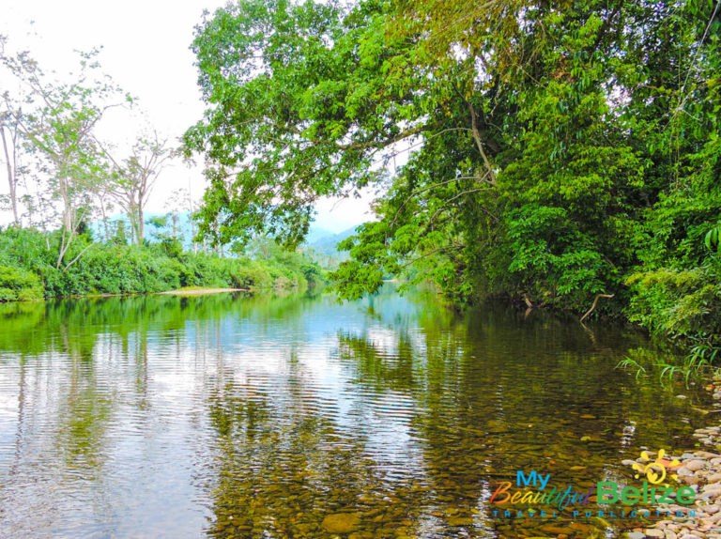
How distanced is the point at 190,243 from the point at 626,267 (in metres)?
54.4

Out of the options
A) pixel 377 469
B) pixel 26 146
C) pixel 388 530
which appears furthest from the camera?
pixel 26 146

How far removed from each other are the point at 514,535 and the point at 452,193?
13.4m

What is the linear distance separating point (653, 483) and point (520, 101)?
8083 mm

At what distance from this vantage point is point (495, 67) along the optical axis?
9.29 m

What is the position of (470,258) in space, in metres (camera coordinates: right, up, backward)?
(4.27, 0.42, -18.50)

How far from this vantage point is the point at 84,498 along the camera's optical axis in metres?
3.66

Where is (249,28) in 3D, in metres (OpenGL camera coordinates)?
(-3.87, 8.37, -16.62)

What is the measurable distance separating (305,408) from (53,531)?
3.27 m

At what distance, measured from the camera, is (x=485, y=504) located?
3.51 metres

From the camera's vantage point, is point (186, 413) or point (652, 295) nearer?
point (186, 413)

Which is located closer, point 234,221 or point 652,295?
point 652,295

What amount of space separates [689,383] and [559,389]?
1.87 metres

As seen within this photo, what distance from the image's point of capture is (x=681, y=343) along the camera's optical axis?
10.8 m

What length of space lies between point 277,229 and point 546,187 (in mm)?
8527

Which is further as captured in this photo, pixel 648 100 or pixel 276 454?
pixel 648 100

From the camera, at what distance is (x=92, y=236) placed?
1561 inches

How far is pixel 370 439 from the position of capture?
16.2 feet

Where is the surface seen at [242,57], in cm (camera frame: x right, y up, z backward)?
(-422, 757, -1711)

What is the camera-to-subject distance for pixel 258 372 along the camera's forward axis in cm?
862

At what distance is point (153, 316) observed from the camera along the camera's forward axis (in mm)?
19703

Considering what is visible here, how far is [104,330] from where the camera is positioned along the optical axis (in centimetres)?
1482

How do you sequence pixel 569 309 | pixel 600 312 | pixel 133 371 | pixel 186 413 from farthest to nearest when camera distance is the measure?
1. pixel 569 309
2. pixel 600 312
3. pixel 133 371
4. pixel 186 413
